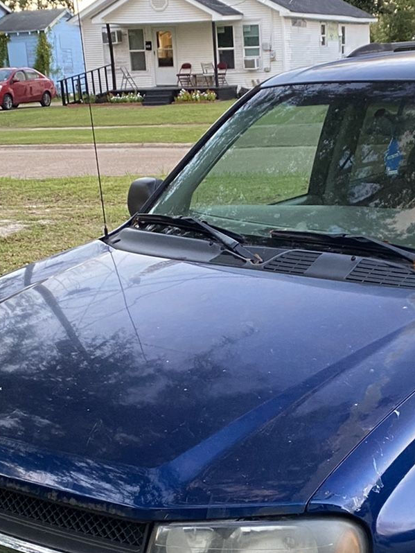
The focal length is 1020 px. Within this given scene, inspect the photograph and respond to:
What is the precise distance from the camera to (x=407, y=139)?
11.2 feet

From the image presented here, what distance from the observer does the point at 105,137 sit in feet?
80.3

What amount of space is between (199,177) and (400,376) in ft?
5.80

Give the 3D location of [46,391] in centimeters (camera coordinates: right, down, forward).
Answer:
(-38, 27, 244)

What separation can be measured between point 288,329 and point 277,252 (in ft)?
2.06

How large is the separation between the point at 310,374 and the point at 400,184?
1.15 metres

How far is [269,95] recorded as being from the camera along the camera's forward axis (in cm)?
402

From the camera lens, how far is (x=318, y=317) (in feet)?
8.67

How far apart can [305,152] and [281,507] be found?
2099 mm

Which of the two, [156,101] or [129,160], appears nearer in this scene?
[129,160]

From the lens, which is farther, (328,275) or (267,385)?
(328,275)

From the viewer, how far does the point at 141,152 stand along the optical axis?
801 inches

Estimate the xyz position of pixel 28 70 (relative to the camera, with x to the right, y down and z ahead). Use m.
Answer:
(-6.49, -7.46, 39.28)

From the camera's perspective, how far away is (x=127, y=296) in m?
2.98

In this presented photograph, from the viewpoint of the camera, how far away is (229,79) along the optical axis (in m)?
40.4

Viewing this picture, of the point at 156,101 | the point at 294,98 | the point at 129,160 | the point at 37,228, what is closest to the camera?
the point at 294,98

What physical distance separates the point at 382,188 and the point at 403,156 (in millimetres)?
139

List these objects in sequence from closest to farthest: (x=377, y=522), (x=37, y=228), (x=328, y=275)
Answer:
(x=377, y=522), (x=328, y=275), (x=37, y=228)

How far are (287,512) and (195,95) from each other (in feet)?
124

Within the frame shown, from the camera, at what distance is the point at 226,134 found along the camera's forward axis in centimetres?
401

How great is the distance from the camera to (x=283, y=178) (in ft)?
12.5

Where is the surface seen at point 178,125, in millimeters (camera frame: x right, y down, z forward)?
(-709, -3808, 26865)
